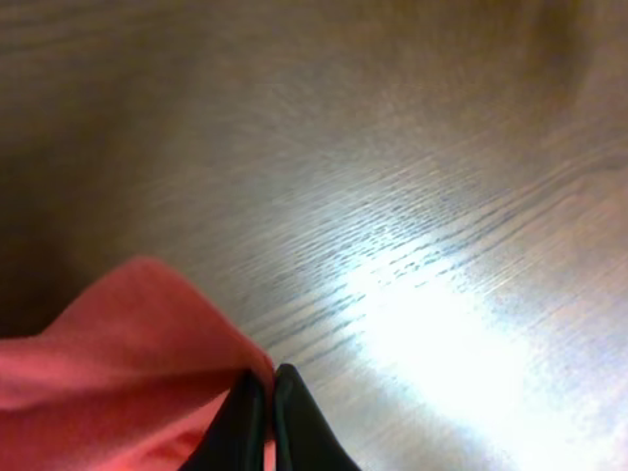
What is the forward (approach-axis) distance from the jaw tips to the fabric located at (90, 397)? 3.8 cm
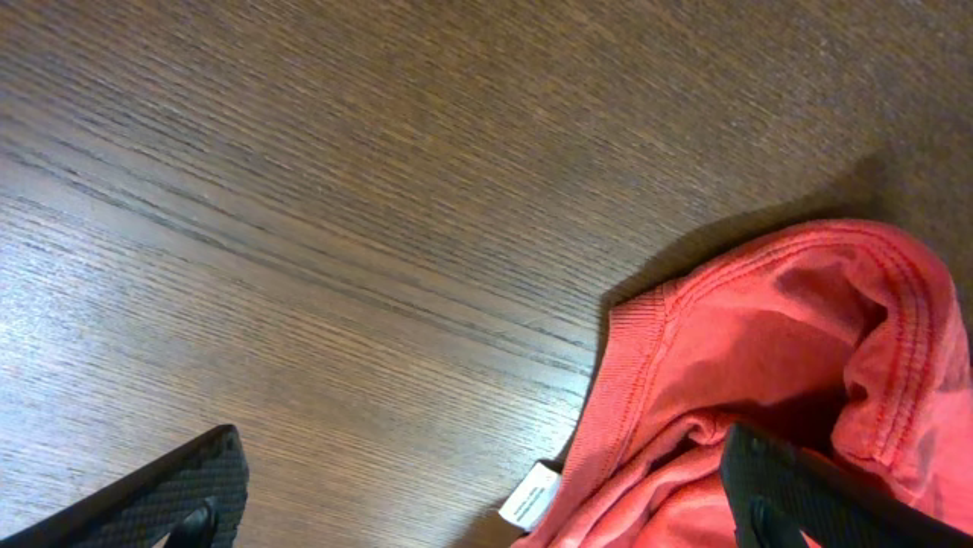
What is the forward (approach-axis) distance from the jaw tips to the fabric located at (801, 341)? 8.3 cm
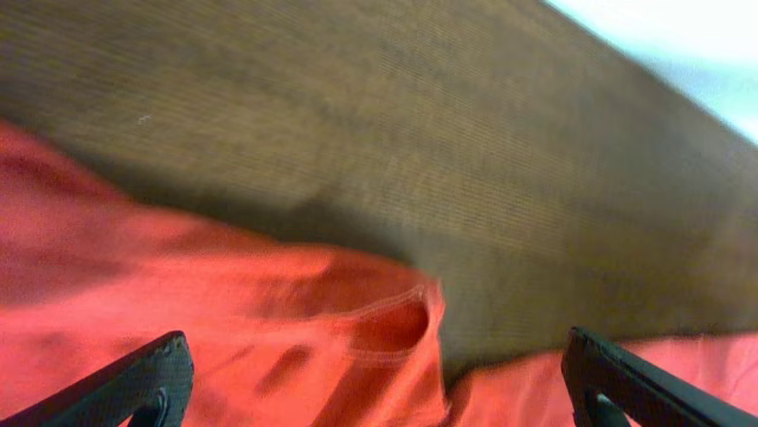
What is the forward (approach-axis) distance from the jaw tips to the fabric located at (309, 319)? 5.4 cm
